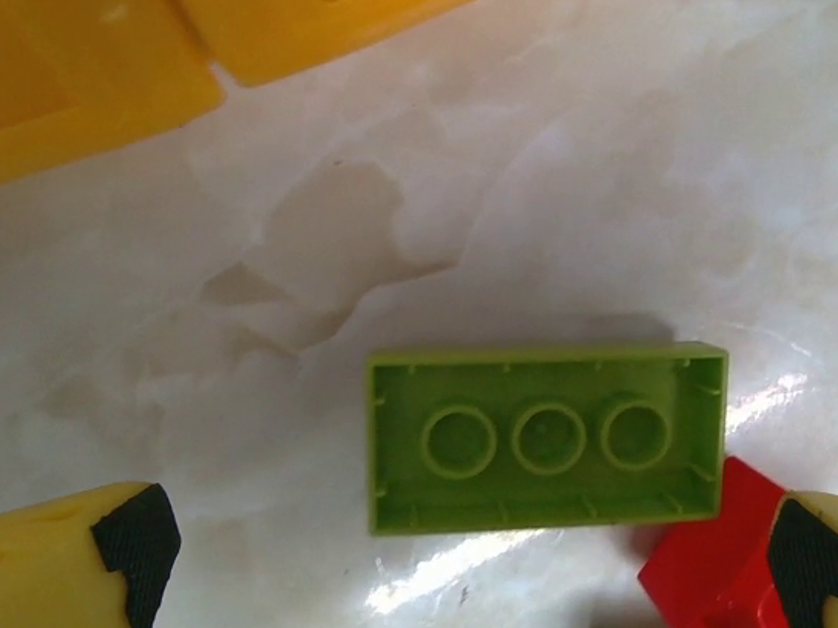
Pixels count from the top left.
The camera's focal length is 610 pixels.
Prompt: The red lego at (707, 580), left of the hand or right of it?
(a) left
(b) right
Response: (b) right

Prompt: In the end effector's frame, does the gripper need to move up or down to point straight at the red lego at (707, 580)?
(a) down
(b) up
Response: (a) down

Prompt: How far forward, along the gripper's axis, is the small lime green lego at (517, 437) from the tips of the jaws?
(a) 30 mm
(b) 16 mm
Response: (b) 16 mm

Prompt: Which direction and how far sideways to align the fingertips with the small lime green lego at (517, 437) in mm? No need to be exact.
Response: right by 8 mm

